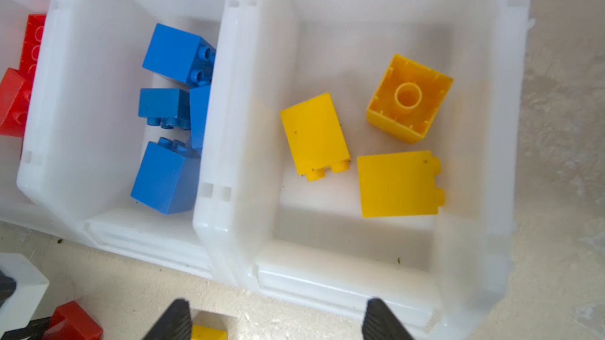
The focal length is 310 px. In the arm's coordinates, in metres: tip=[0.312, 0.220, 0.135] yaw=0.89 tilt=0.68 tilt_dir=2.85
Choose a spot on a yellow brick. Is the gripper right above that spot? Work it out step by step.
Yellow brick: at (398, 188)
Where the gripper would land: (321, 261)
Error right in the picture ≈ 0.044 m
Error up in the picture ≈ 0.038 m
Picture right, in the arm's axes = (cos(yaw), sin(yaw)) = (cos(0.89), sin(0.89)) = (0.629, 0.777)
Picture up, in the arm's axes = (-sin(yaw), cos(yaw)) = (-0.777, 0.629)
Move = error right × picture right + error up × picture up = 0.044 × (0.629, 0.777) + 0.038 × (-0.777, 0.629) = (-0.002, 0.058) m
Target = tip + move = (0.312, 0.220) + (-0.002, 0.058) = (0.310, 0.278) m
Length of the move = √((-0.002)² + 0.058²) = 0.058 m
Lined up (within 0.02 m)? 0.058 ≥ 0.02, so no
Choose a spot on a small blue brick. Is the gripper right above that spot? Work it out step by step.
Small blue brick: at (179, 58)
Where the gripper would land: (321, 261)
Error right in the picture ≈ -0.094 m
Error up in the picture ≈ 0.124 m
Picture right, in the arm's axes = (cos(yaw), sin(yaw)) = (cos(0.89), sin(0.89)) = (0.629, 0.777)
Picture up, in the arm's axes = (-sin(yaw), cos(yaw)) = (-0.777, 0.629)
Move = error right × picture right + error up × picture up = -0.094 × (0.629, 0.777) + 0.124 × (-0.777, 0.629) = (-0.155, 0.005) m
Target = tip + move = (0.312, 0.220) + (-0.155, 0.005) = (0.157, 0.225) m
Length of the move = √((-0.155)² + 0.005²) = 0.155 m
Lined up (within 0.02 m)? 0.155 ≥ 0.02, so no
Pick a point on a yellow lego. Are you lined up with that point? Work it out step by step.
Yellow lego: at (413, 88)
Where the gripper would land: (321, 261)
Error right in the picture ≈ 0.054 m
Error up in the picture ≈ 0.086 m
Picture right, in the arm's axes = (cos(yaw), sin(yaw)) = (cos(0.89), sin(0.89)) = (0.629, 0.777)
Picture up, in the arm's axes = (-sin(yaw), cos(yaw)) = (-0.777, 0.629)
Move = error right × picture right + error up × picture up = 0.054 × (0.629, 0.777) + 0.086 × (-0.777, 0.629) = (-0.033, 0.096) m
Target = tip + move = (0.312, 0.220) + (-0.033, 0.096) = (0.279, 0.316) m
Length of the move = √((-0.033)² + 0.096²) = 0.102 m
Lined up (within 0.02 m)? 0.102 ≥ 0.02, so no
